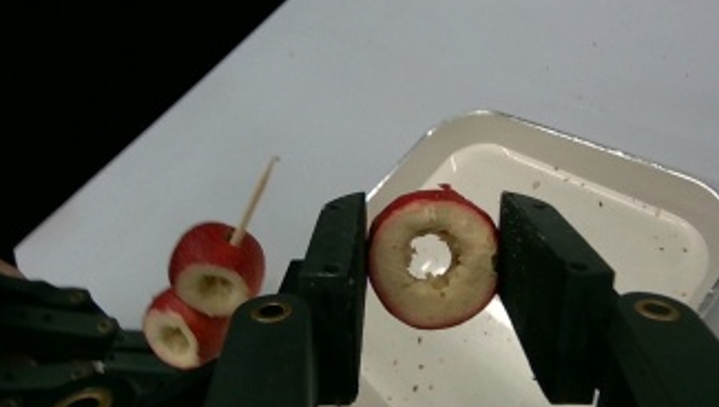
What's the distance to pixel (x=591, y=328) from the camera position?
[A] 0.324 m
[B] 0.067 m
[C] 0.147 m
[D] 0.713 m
[B] 0.067 m
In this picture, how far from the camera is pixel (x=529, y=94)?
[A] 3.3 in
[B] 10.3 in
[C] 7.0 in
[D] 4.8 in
[B] 10.3 in
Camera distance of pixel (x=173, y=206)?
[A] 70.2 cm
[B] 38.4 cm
[B] 38.4 cm
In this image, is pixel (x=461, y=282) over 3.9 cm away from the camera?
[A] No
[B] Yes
[B] Yes
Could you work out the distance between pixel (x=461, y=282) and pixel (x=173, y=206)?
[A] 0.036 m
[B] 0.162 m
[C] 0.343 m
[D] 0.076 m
[C] 0.343 m
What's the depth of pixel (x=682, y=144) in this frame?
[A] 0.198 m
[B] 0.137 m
[A] 0.198 m
